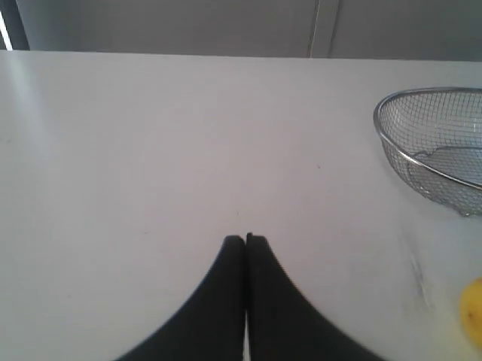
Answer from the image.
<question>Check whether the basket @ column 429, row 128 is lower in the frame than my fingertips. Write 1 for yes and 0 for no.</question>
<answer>0.</answer>
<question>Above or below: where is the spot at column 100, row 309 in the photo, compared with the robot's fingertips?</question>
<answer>The spot at column 100, row 309 appears below the robot's fingertips in the photo.</answer>
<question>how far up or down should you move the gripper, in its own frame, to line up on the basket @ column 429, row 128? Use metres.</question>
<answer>The up/down offset of the basket @ column 429, row 128 from the tool axis, in the gripper frame, is 0.049 m down.</answer>
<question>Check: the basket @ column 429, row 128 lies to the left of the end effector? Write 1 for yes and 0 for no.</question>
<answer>0</answer>
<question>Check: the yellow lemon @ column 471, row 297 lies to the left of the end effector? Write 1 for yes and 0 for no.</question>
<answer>0</answer>
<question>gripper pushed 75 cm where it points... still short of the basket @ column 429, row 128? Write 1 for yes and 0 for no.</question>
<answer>0</answer>
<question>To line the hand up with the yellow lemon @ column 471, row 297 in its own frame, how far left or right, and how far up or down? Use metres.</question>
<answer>Move the gripper 0.155 m to the right and 0.103 m down.</answer>
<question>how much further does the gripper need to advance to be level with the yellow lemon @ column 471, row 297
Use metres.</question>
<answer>The yellow lemon @ column 471, row 297 is 0.106 m ahead.</answer>
